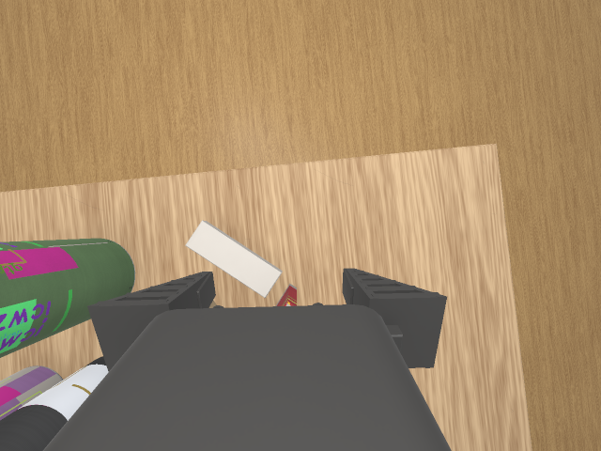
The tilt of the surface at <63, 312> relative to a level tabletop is 90 deg.
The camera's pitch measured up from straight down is 1 deg.
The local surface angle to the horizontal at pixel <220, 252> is 0 deg.
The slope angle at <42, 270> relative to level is 90 deg.
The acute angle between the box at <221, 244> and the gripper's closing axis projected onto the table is 35 deg.
